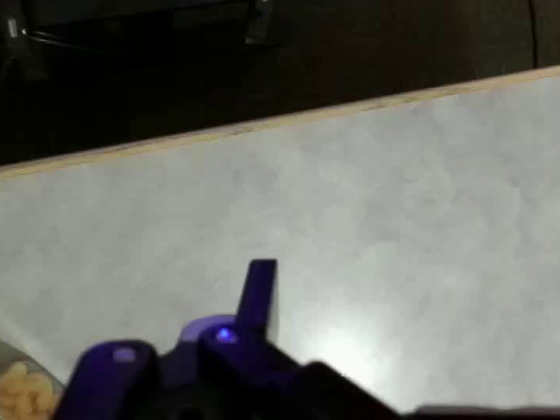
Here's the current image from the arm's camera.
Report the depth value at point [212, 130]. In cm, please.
60.7 cm.
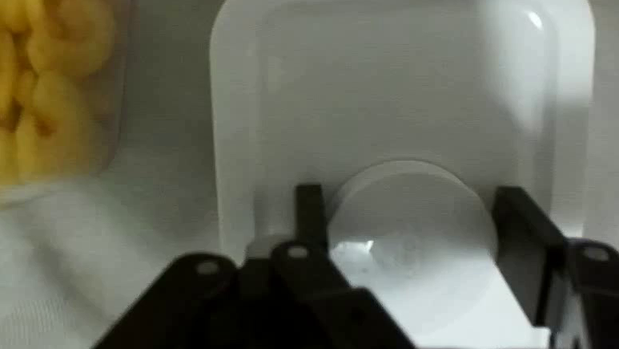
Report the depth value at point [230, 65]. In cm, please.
15.7 cm.
